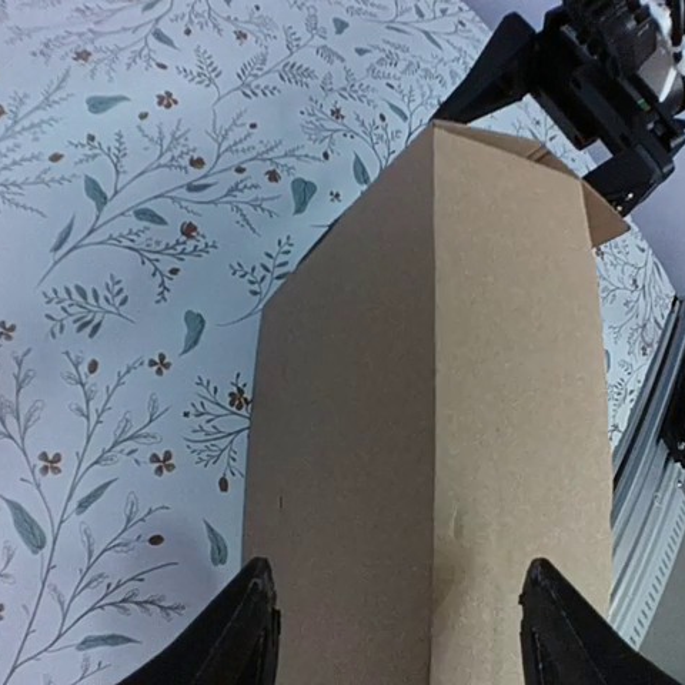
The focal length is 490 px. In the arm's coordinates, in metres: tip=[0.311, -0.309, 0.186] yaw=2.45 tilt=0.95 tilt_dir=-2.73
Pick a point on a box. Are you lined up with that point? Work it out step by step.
Box: pixel (433, 455)
Going straight down, the gripper lands at: (218, 536)
Error right in the picture ≈ 0.011 m
Error up in the picture ≈ 0.030 m
Picture right, in the arm's axes = (cos(yaw), sin(yaw)) = (cos(2.45), sin(2.45)) = (-0.770, 0.638)
Picture up, in the arm's axes = (-sin(yaw), cos(yaw)) = (-0.638, -0.770)
Move = error right · picture right + error up · picture up = 0.011 · (-0.770, 0.638) + 0.030 · (-0.638, -0.770) = (-0.028, -0.016) m
Target = tip + move = (0.311, -0.309) + (-0.028, -0.016) = (0.283, -0.325) m
Distance to move = √((-0.028)² + (-0.016)²) = 0.032 m
Lined up (within 0.02 m)? 0.032 ≥ 0.02, so no
